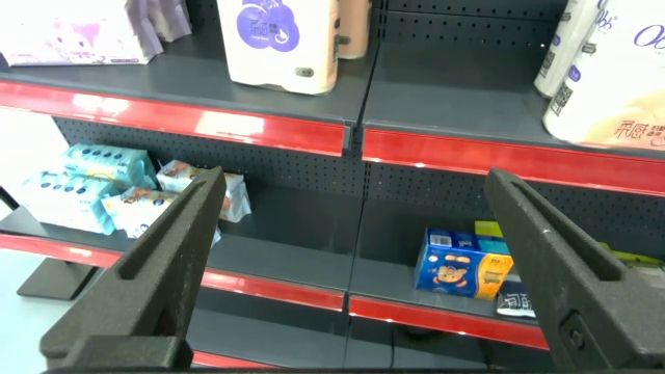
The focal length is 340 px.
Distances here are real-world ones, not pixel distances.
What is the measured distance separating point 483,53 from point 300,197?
504 mm

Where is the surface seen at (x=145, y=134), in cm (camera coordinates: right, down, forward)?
(-47.1, -14.6, 86.1)

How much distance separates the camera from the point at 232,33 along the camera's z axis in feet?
1.417

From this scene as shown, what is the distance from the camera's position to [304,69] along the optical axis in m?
0.434

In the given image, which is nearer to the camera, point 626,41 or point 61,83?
point 626,41

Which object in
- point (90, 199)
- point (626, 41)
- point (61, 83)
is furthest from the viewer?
point (90, 199)

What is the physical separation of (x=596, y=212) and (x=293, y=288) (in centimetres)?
70.5

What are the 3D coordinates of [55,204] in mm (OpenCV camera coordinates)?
(-597, 27, 731)

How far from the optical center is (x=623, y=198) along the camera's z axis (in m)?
0.737

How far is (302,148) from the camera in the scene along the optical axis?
0.424 meters

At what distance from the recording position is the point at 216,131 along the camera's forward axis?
0.436m

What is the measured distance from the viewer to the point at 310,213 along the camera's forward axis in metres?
0.816

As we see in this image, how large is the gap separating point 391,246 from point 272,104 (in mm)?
449

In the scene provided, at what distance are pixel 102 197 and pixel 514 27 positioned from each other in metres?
0.857

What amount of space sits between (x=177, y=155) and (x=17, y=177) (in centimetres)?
58.7

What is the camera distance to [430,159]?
0.405m

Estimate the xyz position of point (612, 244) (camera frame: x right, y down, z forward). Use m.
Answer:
(0.644, 0.121, 0.770)

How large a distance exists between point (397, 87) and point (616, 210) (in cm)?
63.9

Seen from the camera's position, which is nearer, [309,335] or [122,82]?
[122,82]

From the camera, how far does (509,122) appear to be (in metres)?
0.421

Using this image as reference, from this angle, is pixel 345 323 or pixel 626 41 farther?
pixel 345 323

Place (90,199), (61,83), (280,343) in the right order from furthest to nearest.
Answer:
1. (280,343)
2. (90,199)
3. (61,83)

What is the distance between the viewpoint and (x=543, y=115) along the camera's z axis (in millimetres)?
421
